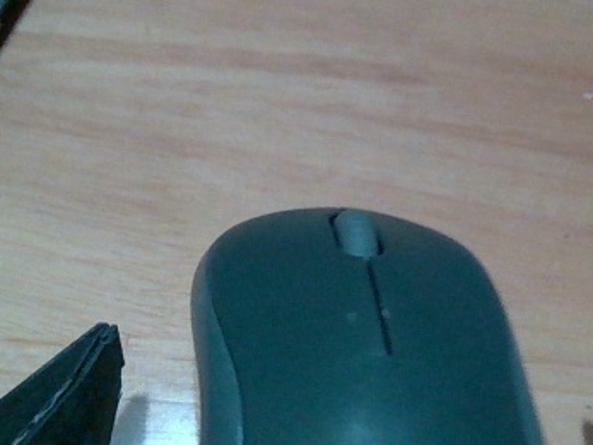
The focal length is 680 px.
Q1. How far into the scene is the surface at (x=460, y=428), counting from the camera?
A1. approximately 96 millimeters

Q2. How far into the scene is the mouse at pixel (x=371, y=415), counting from the camera?
A2. approximately 95 millimeters

Q3. How far into the scene is the surface at (x=212, y=71), counting from the camera?
A3. approximately 201 millimeters

Q4. How far into the scene is the surface at (x=434, y=384), counting from the camera?
A4. approximately 100 millimeters

Q5. How far into the scene is the surface at (x=183, y=35), counting from the camera?
A5. approximately 210 millimeters

